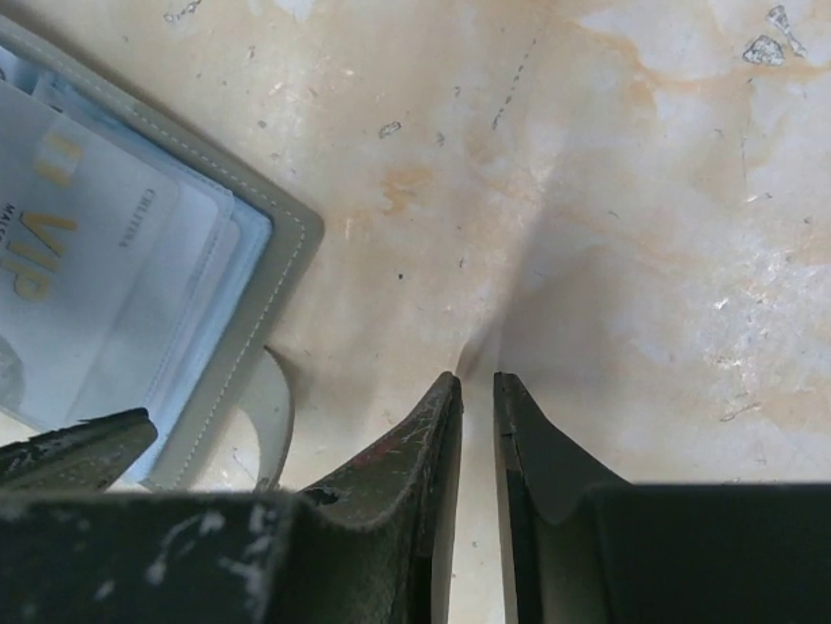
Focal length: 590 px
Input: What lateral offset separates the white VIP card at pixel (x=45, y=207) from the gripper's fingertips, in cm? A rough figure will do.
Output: 11 cm left
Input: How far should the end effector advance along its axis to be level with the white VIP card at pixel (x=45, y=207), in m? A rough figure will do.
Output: Roughly 0.04 m
